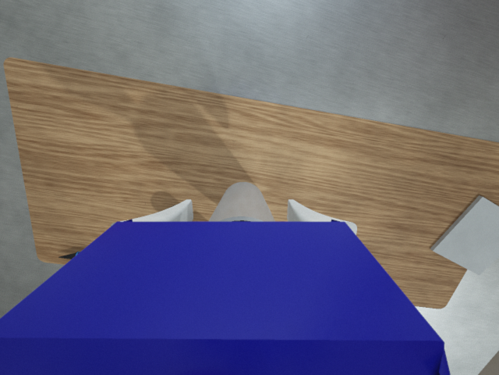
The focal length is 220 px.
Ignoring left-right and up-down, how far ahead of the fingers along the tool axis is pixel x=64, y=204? roughly 7.5 centimetres
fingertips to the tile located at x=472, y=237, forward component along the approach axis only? roughly 8.3 centimetres
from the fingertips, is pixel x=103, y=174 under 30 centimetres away yep
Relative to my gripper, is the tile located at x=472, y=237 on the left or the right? right
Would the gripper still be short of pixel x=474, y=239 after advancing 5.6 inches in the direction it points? nope
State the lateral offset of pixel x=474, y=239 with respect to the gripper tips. 29.1 centimetres to the right
